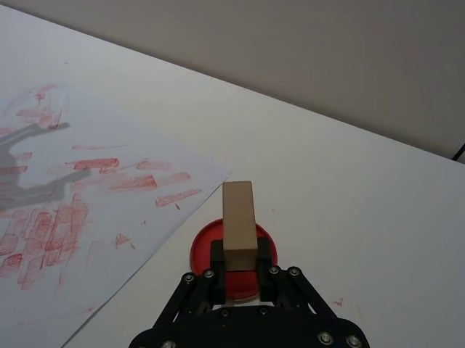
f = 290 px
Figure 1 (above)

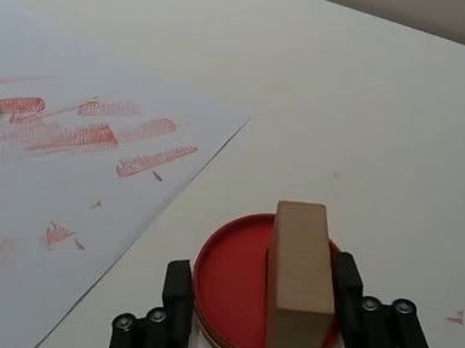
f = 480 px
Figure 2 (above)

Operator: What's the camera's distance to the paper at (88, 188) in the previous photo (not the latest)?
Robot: 25.9 centimetres
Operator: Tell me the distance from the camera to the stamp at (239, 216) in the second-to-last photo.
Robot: 16.1 centimetres
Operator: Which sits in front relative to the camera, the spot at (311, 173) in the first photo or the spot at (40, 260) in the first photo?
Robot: the spot at (40, 260) in the first photo
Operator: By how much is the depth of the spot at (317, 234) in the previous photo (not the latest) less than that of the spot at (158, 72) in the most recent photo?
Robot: 4.5 centimetres
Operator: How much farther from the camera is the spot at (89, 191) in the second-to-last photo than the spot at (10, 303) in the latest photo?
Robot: 6.8 centimetres
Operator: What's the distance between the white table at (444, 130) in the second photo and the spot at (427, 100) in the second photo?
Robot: 2.6 centimetres
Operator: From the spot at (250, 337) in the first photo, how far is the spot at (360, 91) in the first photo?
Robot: 32.9 centimetres
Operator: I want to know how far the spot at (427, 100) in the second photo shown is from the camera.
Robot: 29.2 centimetres
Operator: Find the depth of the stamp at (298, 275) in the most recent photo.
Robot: 15.9 centimetres
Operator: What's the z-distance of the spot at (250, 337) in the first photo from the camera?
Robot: 9.8 centimetres
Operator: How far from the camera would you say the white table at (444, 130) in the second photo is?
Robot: 27.6 centimetres
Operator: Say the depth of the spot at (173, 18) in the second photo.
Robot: 33.3 centimetres
